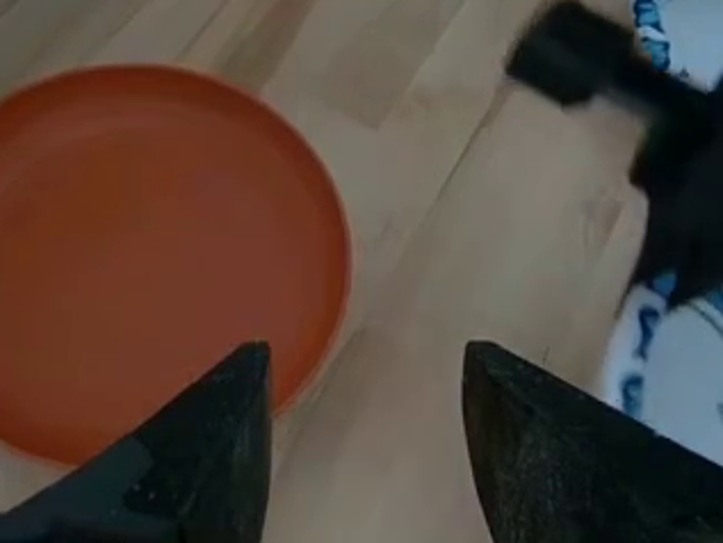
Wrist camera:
Operator: Note to self: check how much farther the orange plate located at [119, 247] is from the camera than the surface at [518, 512]. Reply in plain English.
Robot: 25.7 centimeters farther.
Operator: Range to the surface at [322, 361]? Reply in plain English.
Robot: Around 32.6 centimeters.
Operator: Are the camera and the surface at [272, 516] separated by more than 57 centimeters? True or false?
Robot: false
